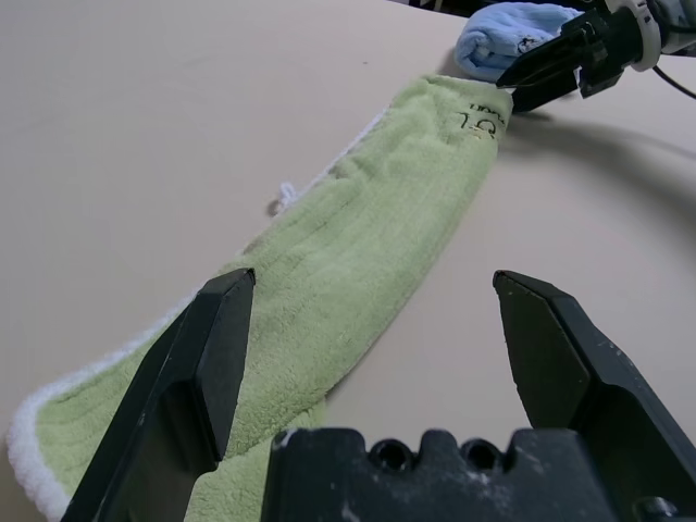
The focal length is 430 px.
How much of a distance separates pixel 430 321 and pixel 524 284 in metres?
0.14

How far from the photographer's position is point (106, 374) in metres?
0.22

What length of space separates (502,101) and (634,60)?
0.11m

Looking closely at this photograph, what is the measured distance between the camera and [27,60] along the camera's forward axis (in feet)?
1.63

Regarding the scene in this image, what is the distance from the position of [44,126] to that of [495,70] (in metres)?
0.47

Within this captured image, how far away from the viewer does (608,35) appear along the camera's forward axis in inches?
14.57

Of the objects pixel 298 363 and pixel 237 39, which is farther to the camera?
pixel 237 39

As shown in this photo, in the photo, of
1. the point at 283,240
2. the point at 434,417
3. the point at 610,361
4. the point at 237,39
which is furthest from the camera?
the point at 237,39

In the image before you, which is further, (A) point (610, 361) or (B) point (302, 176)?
(B) point (302, 176)

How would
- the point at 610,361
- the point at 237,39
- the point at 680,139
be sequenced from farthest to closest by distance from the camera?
the point at 237,39 > the point at 680,139 > the point at 610,361

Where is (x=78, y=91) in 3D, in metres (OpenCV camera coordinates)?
(-0.282, -0.180, 0.446)

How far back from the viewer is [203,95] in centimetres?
44.9

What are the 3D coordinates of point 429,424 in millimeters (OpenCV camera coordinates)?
(39, 77, 206)

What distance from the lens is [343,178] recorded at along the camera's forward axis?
1.073ft

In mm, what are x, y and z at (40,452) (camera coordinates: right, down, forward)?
(-138, 85, 192)

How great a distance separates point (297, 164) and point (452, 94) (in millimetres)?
183

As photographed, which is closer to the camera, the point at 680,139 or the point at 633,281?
the point at 633,281

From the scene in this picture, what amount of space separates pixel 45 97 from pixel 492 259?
1.522ft

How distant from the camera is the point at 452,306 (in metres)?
0.26

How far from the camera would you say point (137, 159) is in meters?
0.36

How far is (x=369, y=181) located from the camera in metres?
0.33

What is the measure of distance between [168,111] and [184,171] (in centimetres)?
11.2

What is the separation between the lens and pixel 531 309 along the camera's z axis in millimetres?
106
